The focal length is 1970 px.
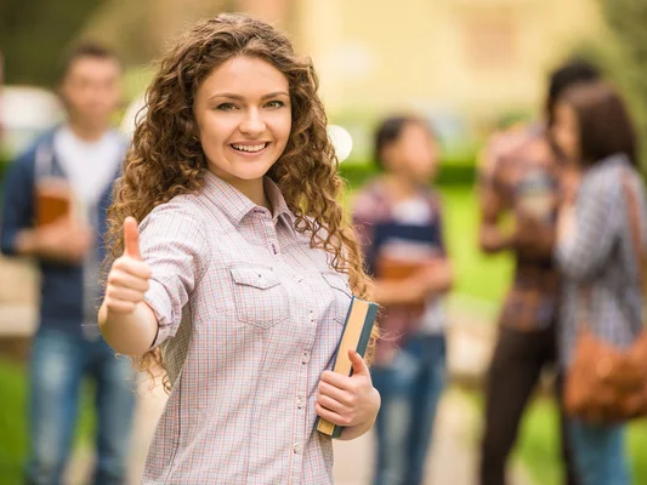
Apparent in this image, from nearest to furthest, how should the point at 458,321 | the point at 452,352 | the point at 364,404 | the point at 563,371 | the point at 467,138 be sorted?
the point at 364,404 → the point at 563,371 → the point at 452,352 → the point at 458,321 → the point at 467,138

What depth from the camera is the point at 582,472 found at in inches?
296

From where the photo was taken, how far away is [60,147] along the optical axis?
8.23 m

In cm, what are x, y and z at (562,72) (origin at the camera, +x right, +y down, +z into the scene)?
(100, -71, 821)

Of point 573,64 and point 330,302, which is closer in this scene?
point 330,302

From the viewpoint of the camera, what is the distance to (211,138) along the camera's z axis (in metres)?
3.97

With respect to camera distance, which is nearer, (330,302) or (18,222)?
(330,302)

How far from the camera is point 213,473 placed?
3798 mm

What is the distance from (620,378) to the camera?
7249mm

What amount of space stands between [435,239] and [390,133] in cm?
51

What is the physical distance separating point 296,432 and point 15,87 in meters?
54.4

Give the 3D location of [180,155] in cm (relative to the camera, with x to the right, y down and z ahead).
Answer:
(-30, -18, 409)

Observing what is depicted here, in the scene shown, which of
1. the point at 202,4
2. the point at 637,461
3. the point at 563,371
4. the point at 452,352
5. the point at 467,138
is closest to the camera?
the point at 563,371

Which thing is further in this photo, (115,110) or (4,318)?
(4,318)

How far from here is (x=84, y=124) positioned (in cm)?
832

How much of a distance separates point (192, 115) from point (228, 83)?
0.16 meters

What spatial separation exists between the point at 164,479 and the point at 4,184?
15.2ft

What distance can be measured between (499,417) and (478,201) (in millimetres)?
1238

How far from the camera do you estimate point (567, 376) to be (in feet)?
24.6

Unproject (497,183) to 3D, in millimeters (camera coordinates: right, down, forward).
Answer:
(768, -260, 8716)

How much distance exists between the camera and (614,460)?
295 inches

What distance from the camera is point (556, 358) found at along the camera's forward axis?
328 inches

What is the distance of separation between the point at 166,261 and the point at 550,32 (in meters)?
47.8
